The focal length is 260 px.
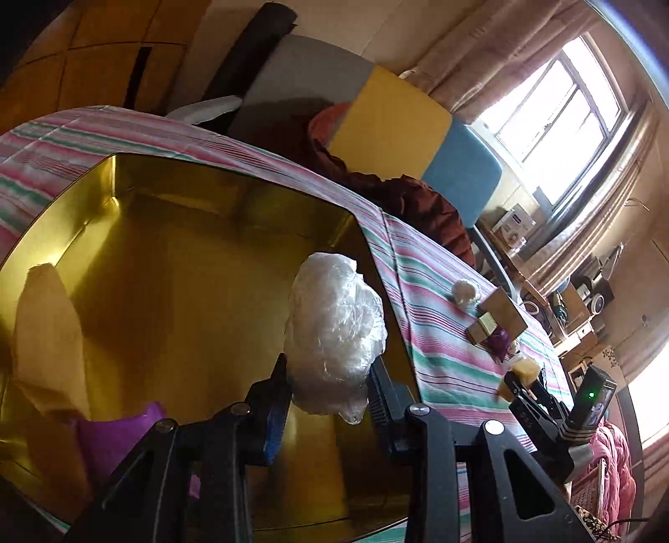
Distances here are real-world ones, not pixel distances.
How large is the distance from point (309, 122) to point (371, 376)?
751 millimetres

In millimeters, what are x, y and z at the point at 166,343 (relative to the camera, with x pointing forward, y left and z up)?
(140, 105, -34)

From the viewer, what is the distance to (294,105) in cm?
73.5

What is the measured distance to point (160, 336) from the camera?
0.140 metres

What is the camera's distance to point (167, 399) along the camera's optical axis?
0.390 ft

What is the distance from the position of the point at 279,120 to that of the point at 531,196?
1570mm

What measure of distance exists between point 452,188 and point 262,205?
38.23 inches

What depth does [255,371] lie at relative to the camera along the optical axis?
16.0cm

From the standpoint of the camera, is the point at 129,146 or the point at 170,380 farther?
the point at 129,146

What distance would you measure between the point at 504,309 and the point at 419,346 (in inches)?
9.76

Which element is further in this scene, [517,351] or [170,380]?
[517,351]

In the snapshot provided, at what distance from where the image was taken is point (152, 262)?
17.0cm

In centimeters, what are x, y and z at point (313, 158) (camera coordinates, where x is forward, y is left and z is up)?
(60.8, 3.9, 34.8)

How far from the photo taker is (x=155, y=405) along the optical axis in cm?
10.3

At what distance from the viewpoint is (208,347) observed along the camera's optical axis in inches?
6.07

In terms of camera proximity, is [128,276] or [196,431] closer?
[196,431]

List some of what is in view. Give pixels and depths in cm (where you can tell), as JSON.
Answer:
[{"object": "sponge", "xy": [525, 370], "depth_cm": 26.2}, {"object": "crumpled clear plastic bag", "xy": [335, 322]}, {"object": "open gold tin box", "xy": [176, 234], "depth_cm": 19.9}]

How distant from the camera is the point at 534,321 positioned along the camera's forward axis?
0.676 meters
